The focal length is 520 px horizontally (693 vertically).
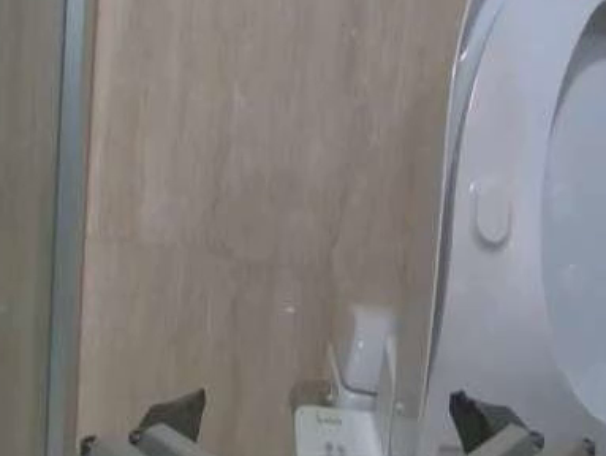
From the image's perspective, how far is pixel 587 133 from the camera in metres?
0.512

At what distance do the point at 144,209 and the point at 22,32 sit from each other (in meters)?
0.238

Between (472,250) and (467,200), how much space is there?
33mm

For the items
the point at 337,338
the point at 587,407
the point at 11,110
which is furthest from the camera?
the point at 337,338

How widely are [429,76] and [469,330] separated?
1.298 ft

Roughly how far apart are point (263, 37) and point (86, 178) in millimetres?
287

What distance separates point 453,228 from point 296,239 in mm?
354

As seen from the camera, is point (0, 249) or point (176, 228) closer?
point (0, 249)

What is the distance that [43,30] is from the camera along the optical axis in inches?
24.21

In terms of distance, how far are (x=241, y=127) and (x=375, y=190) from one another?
21.0 centimetres

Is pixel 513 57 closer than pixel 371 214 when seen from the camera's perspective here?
Yes

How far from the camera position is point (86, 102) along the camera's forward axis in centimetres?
69.6

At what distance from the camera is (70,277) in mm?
687

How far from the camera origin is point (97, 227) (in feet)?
2.415

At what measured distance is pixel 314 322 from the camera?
774 mm

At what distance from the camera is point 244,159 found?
743mm

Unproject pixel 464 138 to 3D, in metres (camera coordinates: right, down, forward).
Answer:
(0.140, -0.058, 0.446)

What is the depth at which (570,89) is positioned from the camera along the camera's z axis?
513 millimetres

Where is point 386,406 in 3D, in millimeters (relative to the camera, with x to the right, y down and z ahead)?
(88, 142, 539)

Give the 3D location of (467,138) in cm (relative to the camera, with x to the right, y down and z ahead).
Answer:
(14.3, -5.8, 44.6)

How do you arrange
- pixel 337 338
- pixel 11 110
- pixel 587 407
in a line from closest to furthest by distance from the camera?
pixel 587 407 < pixel 11 110 < pixel 337 338

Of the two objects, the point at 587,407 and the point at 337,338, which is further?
the point at 337,338

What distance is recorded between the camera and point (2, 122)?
1.772 feet
